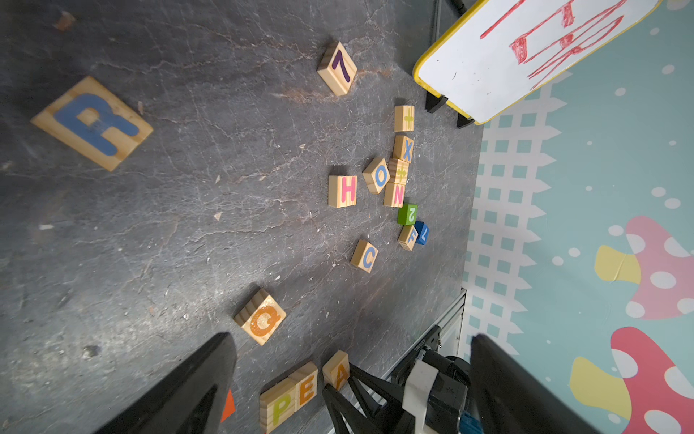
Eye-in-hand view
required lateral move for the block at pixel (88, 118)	Left
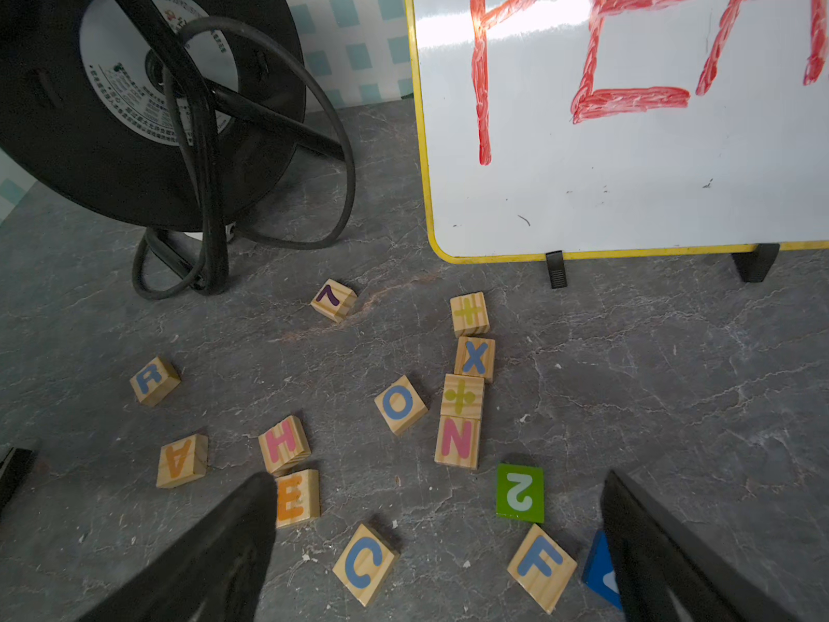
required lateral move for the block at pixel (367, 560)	Left
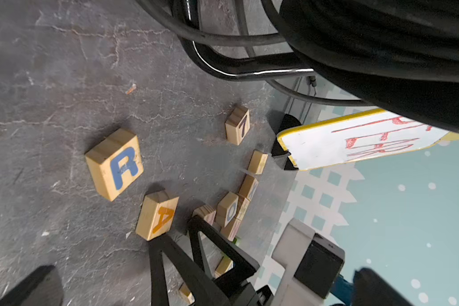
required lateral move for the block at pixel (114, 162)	Left
